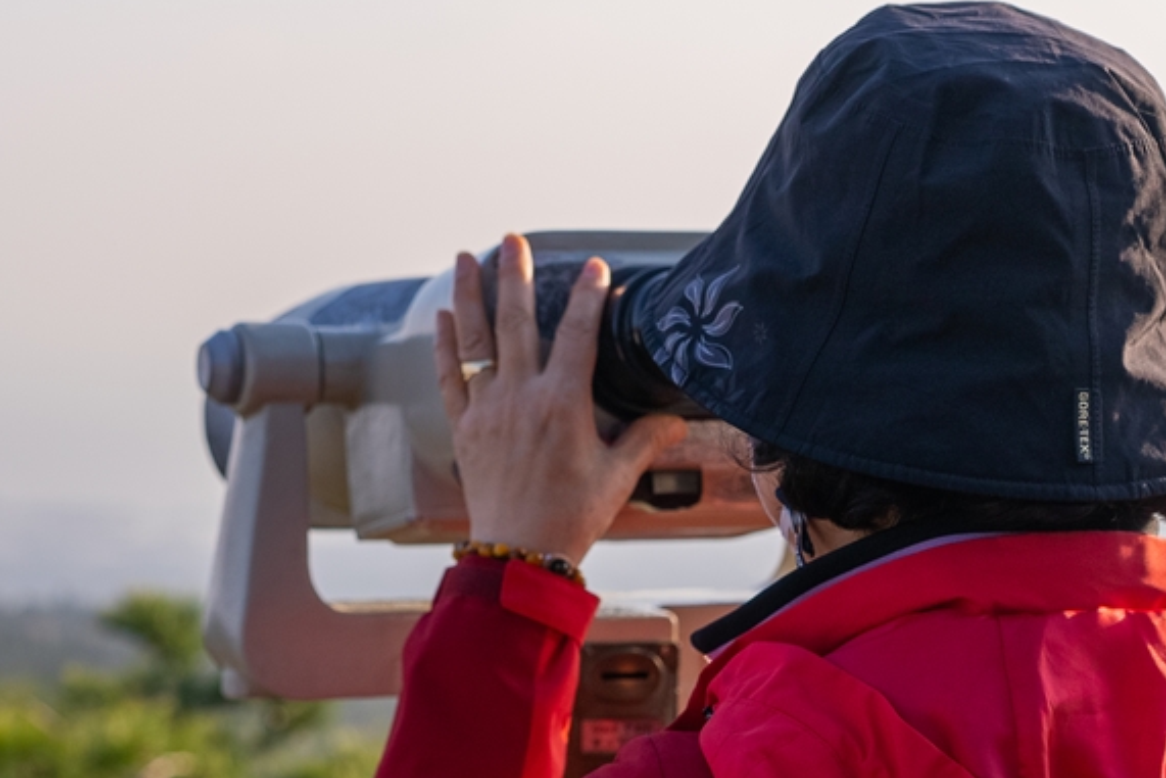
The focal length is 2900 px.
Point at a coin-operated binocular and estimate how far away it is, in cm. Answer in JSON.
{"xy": [399, 476], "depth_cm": 216.1}
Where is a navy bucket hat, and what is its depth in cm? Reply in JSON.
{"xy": [958, 270], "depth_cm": 150.0}
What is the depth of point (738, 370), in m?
1.584
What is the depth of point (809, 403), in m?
1.541
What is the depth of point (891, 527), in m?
1.573
